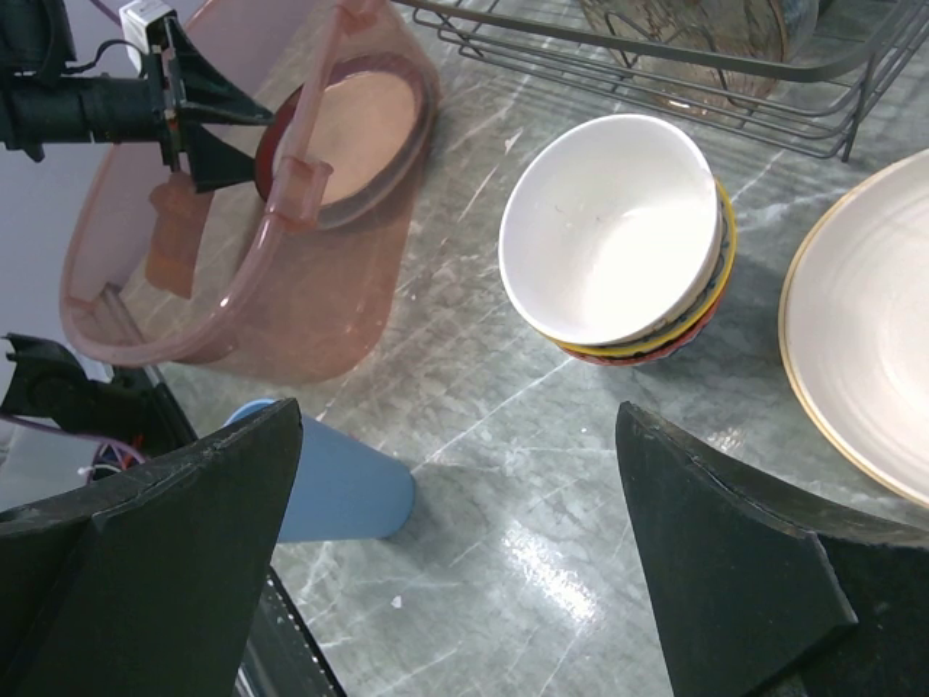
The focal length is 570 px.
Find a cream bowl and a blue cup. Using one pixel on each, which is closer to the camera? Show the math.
Cream bowl: at (610, 231), depth ≈ 31.6 cm
Blue cup: at (341, 494), depth ≈ 35.4 cm
Comparison: 31.6 < 35.4
Closer to the camera: cream bowl
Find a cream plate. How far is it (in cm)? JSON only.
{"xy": [871, 333], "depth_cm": 29.6}
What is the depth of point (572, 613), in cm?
33.9
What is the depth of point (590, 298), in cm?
30.6
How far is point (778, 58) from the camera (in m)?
0.326
